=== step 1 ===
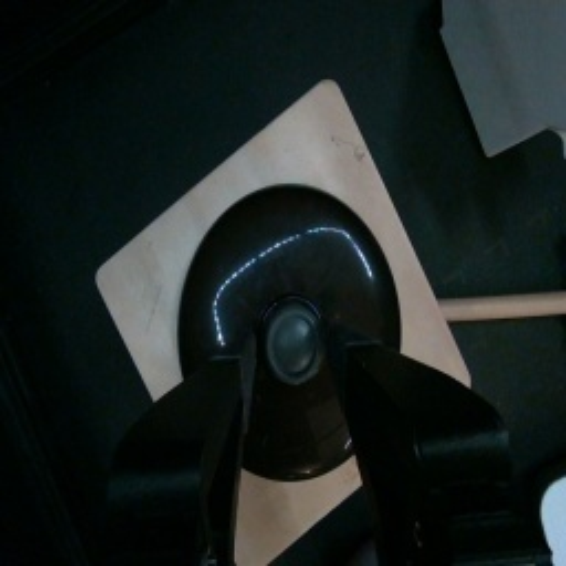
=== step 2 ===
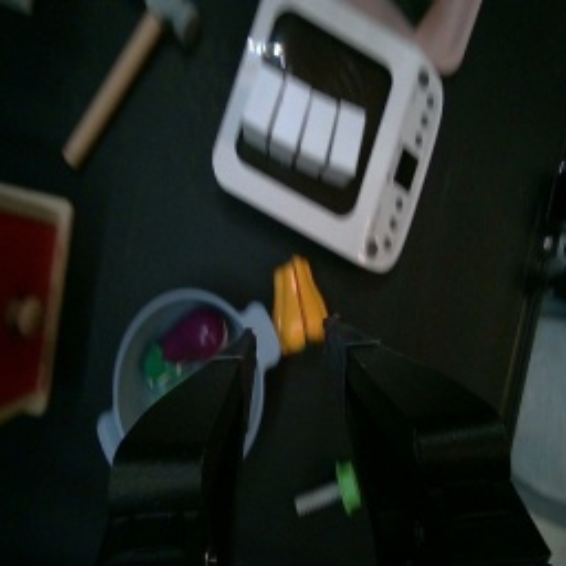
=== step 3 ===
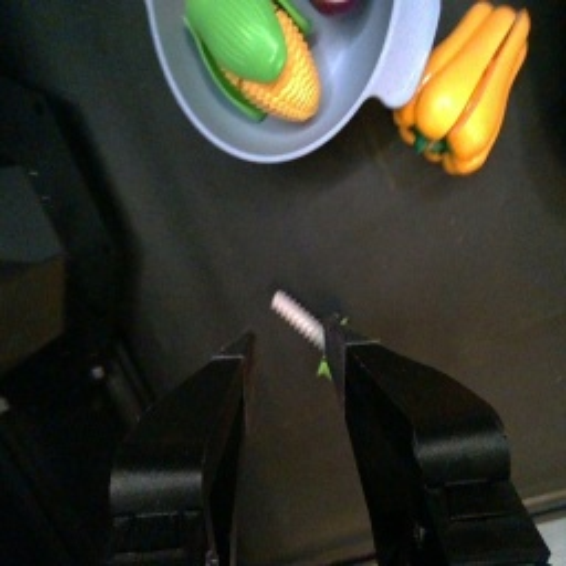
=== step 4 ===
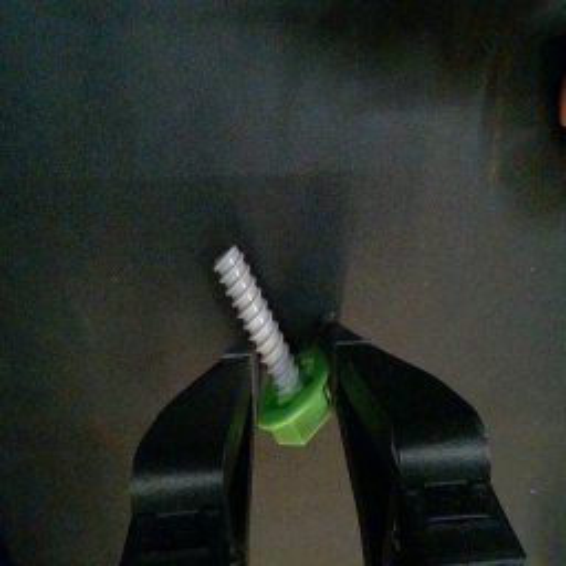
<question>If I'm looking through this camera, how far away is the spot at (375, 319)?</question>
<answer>135 mm</answer>
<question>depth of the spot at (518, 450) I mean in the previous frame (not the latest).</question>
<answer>236 mm</answer>
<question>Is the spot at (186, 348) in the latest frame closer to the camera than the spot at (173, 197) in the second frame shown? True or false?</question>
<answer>True</answer>
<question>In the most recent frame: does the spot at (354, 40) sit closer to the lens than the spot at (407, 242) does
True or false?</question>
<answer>True</answer>
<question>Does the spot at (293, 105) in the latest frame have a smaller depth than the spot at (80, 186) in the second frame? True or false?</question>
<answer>True</answer>
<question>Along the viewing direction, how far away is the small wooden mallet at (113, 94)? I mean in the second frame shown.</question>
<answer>338 mm</answer>
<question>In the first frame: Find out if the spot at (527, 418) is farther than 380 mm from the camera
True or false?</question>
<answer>False</answer>
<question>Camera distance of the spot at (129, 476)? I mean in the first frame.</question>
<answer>69 mm</answer>
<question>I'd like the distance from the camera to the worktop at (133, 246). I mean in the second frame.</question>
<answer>349 mm</answer>
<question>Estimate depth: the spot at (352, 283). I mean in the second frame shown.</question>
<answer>360 mm</answer>
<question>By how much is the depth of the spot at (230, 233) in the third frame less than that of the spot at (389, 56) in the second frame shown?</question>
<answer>82 mm</answer>
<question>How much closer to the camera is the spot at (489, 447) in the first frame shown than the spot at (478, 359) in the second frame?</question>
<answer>294 mm</answer>
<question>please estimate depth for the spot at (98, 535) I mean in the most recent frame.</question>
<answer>171 mm</answer>
